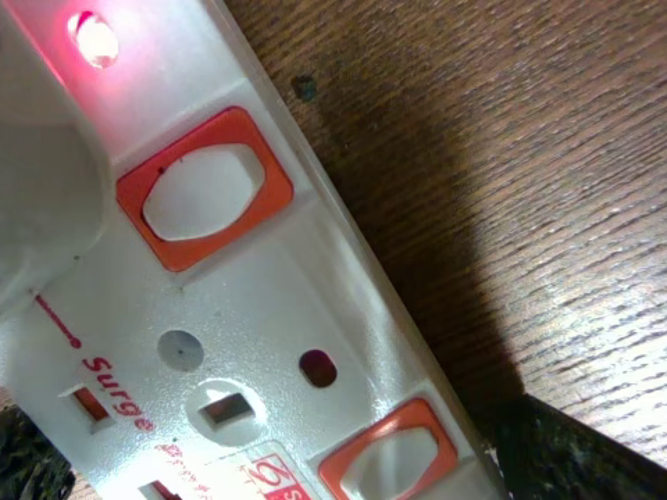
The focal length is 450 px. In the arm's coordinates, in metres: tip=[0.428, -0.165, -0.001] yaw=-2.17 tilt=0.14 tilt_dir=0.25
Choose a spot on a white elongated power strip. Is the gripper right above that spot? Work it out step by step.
White elongated power strip: pixel (217, 365)
Where the gripper would land: (291, 414)
Gap right in the picture ~ -0.009 m
Gap up in the picture ~ 0.024 m
Picture right, in the arm's axes = (cos(yaw), sin(yaw)) = (cos(-2.17), sin(-2.17)) = (-0.564, -0.826)
Picture up, in the arm's axes = (-sin(yaw), cos(yaw)) = (0.826, -0.564)
Move = gap right * picture right + gap up * picture up = -0.009 * (-0.564, -0.826) + 0.024 * (0.826, -0.564) = (0.025, -0.006) m
Target = tip + move = (0.428, -0.165) + (0.025, -0.006) = (0.453, -0.171) m
Distance to move = sqrt(0.025**2 + (-0.006)**2) = 0.026 m
Lined up (within 0.02 m)? 0.026 >= 0.02, so no
